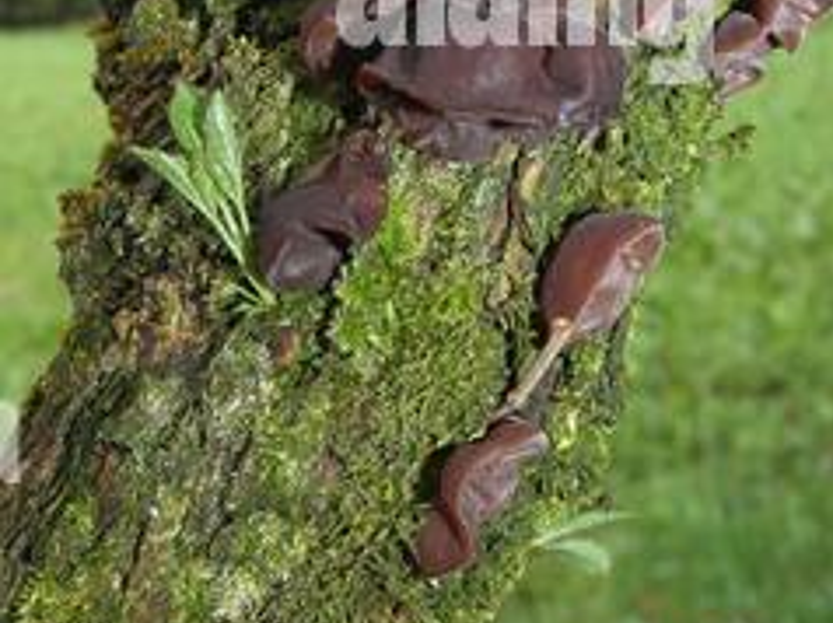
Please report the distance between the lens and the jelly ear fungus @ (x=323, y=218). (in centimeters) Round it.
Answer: Maybe 59 centimeters.
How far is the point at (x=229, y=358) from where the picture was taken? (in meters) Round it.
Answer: About 0.61 meters from the camera.
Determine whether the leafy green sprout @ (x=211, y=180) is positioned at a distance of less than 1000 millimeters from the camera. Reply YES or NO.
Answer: YES
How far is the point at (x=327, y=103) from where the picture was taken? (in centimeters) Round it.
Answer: The camera is 61 centimeters from the point at (x=327, y=103).
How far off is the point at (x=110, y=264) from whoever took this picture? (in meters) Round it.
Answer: I'd say 0.64 meters.
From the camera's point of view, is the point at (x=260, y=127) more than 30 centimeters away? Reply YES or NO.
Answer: YES
